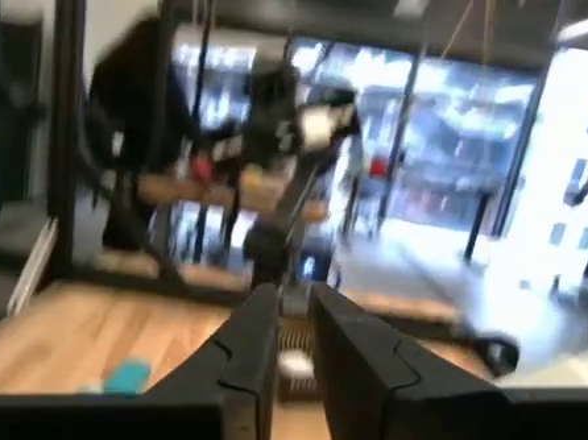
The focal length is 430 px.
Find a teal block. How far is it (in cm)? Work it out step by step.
Location: (125, 382)
Edges: (108, 377), (148, 377)
Size in pixels = 148 - 108 = 40 px
Actual size ≈ 4.5 cm
Distance from the camera = focal length × actual size / size in pixels = 430 × 4.5 / 40 = 48.4 cm
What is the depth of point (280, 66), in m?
0.49
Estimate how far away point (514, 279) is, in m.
3.79
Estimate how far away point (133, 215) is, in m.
0.72
